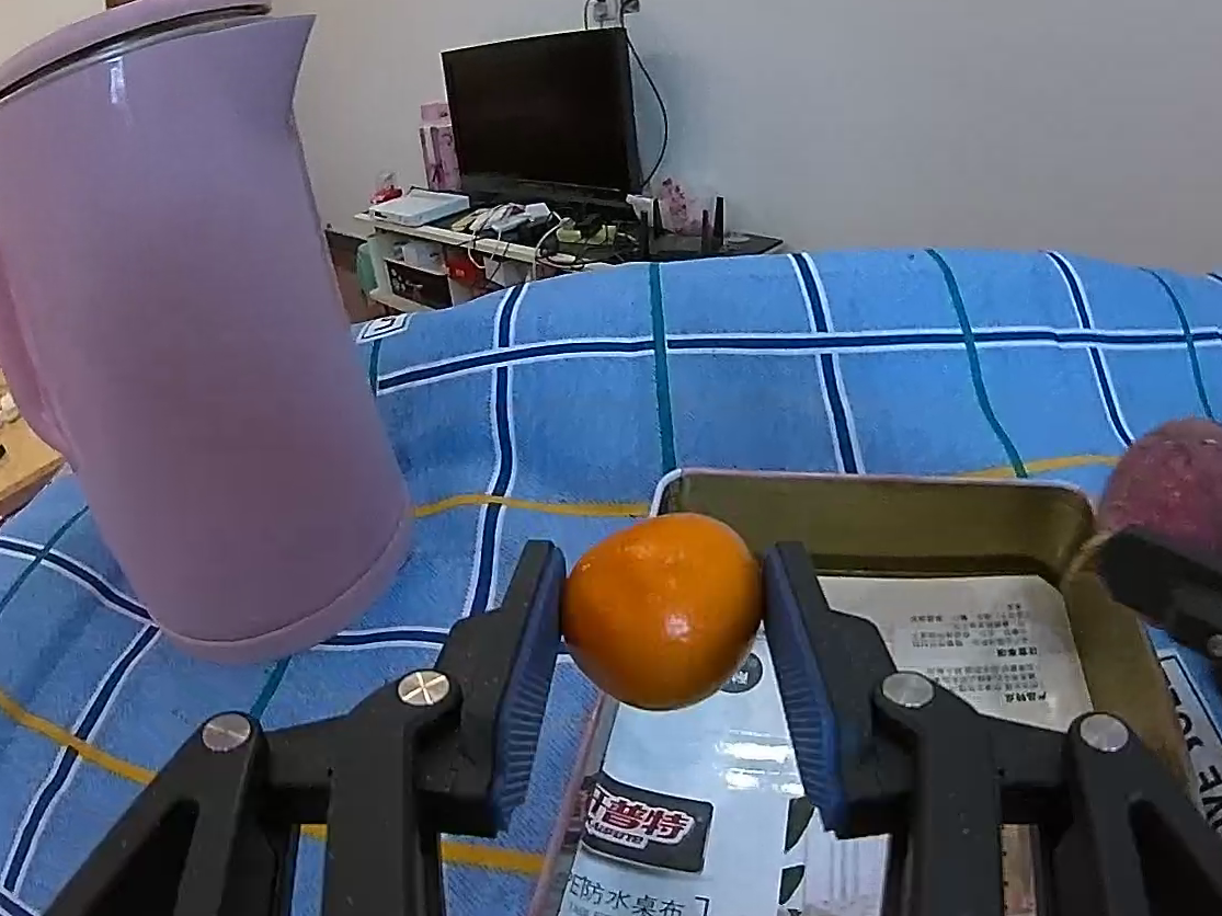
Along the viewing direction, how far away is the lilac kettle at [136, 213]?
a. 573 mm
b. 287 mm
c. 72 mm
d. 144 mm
d.
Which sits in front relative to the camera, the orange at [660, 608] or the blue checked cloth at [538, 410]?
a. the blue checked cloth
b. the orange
b.
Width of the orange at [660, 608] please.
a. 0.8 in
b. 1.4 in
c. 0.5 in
b.
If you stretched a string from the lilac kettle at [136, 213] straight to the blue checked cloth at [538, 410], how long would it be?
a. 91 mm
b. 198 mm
b.
